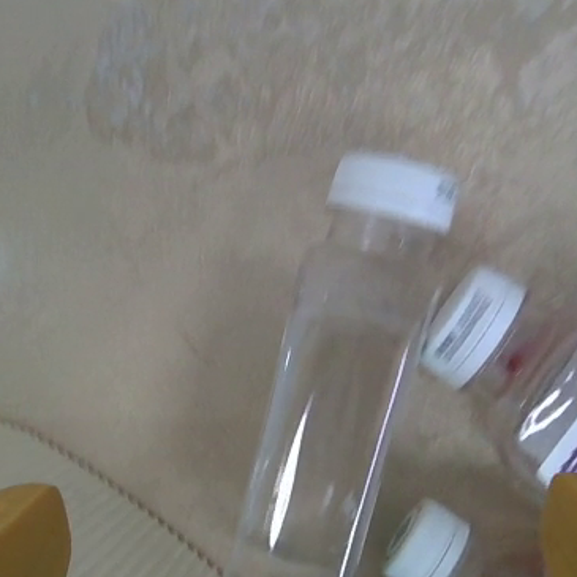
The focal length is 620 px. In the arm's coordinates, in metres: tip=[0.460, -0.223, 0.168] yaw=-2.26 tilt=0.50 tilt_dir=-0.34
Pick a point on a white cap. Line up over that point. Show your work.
White cap: at (392, 187)
Spot straight below the gripper: (355, 393)
Gap right in the image: about 0.011 m
Gap up in the image: about 0.062 m
Image right, in the arm's axes = (cos(yaw), sin(yaw)) = (cos(-2.26), sin(-2.26)) = (-0.636, -0.772)
Image up, in the arm's axes = (-sin(yaw), cos(yaw)) = (0.772, -0.636)
Move = gap right * image right + gap up * image up = 0.011 * (-0.636, -0.772) + 0.062 * (0.772, -0.636) = (0.041, -0.048) m
Goal = tip + move = (0.460, -0.223) + (0.041, -0.048) = (0.501, -0.271) m
Length of the move = sqrt(0.041^2 + (-0.048)^2) = 0.063 m
Lined up to begin with (within 0.02 m)? 0.063 >= 0.02, so no
